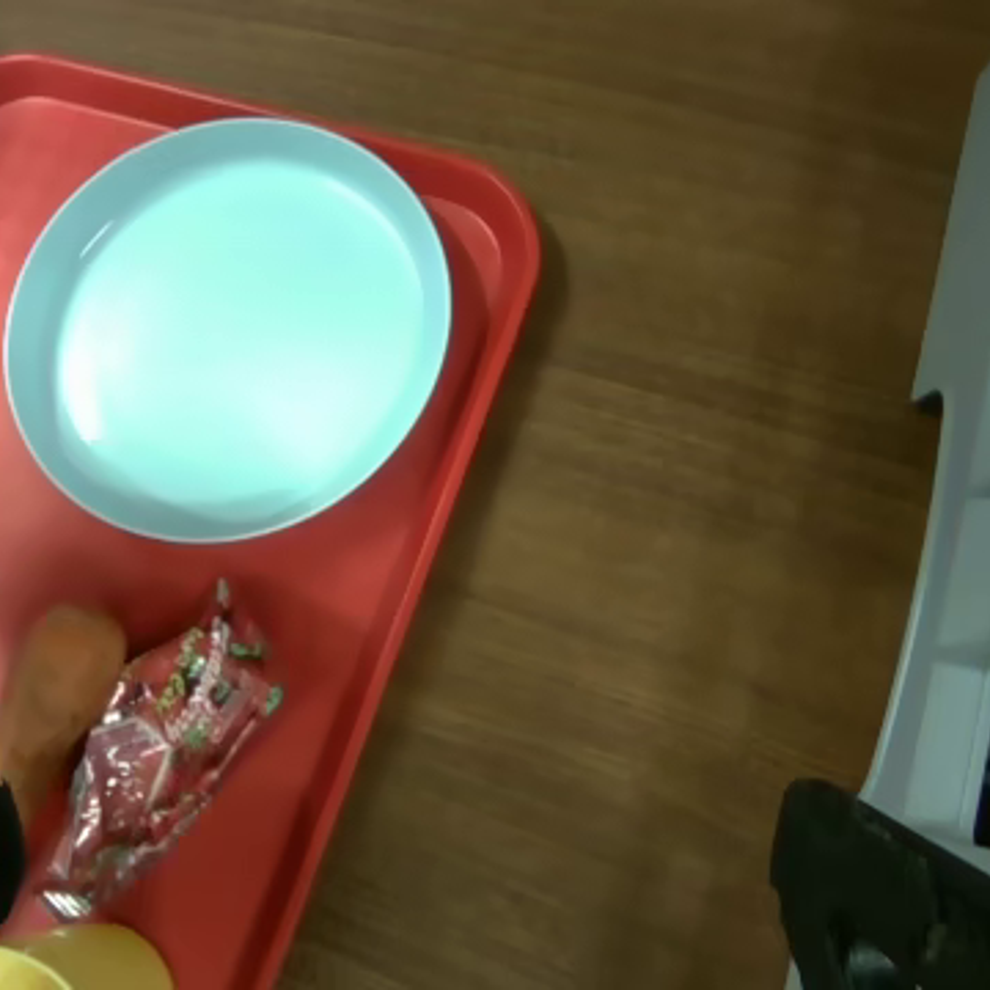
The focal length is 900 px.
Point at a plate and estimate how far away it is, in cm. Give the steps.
Pixel: (229, 312)
Endpoints: (6, 330), (446, 330)
Apparent span = 446 - 6 = 440 px
Real span: about 18.4 cm
Depth = focal length * real span / apparent span = 900 * 18.4 / 440 = 37.6 cm
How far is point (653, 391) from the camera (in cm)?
35.1
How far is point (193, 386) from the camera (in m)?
0.372
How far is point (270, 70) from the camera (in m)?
0.416
